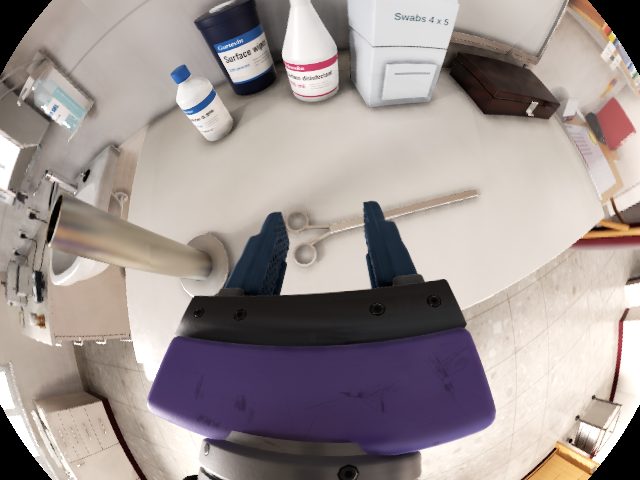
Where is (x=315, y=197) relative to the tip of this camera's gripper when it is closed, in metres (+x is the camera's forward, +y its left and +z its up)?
(0.153, 0.010, 0.049)

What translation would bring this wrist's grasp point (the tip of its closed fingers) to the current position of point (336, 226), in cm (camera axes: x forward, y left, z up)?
(13.2, -1.9, 0.6)

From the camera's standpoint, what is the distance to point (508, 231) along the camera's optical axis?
10.19 inches

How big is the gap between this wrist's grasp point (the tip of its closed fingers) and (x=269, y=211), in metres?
0.176

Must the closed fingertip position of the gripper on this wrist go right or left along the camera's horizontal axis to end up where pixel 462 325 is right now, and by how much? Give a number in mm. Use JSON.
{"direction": "right", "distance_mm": 36}

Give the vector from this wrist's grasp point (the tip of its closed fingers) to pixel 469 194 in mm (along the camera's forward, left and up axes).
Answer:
(122, -228, 59)

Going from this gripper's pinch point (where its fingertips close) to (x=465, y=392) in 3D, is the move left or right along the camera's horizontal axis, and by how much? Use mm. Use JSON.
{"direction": "right", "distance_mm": 30}

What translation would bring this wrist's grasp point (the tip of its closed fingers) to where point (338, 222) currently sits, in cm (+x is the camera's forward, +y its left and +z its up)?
(14.0, -2.2, 1.2)

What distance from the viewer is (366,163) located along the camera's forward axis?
311mm

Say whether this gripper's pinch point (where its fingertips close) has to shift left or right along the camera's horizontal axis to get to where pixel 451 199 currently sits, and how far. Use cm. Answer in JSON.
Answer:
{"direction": "right", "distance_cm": 19.2}

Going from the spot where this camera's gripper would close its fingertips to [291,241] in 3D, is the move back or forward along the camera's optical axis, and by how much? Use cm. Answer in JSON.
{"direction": "forward", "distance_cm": 14.0}

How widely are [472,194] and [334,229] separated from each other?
22.6 centimetres

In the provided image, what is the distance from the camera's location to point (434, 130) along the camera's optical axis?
0.316m

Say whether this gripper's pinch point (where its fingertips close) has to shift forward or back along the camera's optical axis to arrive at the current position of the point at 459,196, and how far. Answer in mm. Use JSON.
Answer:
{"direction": "forward", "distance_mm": 123}

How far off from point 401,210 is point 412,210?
0.053 ft

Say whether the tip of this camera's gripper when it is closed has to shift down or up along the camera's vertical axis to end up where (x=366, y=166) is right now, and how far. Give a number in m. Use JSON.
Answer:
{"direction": "up", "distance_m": 0.099}

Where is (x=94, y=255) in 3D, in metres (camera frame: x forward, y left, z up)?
(0.110, 0.189, -0.013)

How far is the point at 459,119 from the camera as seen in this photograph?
319 millimetres

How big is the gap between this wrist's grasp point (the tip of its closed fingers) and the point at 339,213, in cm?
14.7

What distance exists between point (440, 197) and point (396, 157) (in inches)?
3.64
